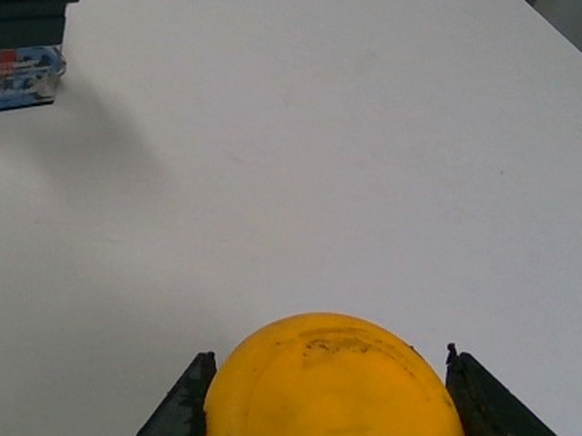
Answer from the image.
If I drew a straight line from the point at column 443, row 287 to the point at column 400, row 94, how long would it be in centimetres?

11.2

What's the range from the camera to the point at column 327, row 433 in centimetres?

7.7

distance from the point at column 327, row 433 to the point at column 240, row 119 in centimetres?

18.0

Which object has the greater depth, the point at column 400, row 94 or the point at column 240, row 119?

point at column 400, row 94

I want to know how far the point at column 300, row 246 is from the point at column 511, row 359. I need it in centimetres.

8.4

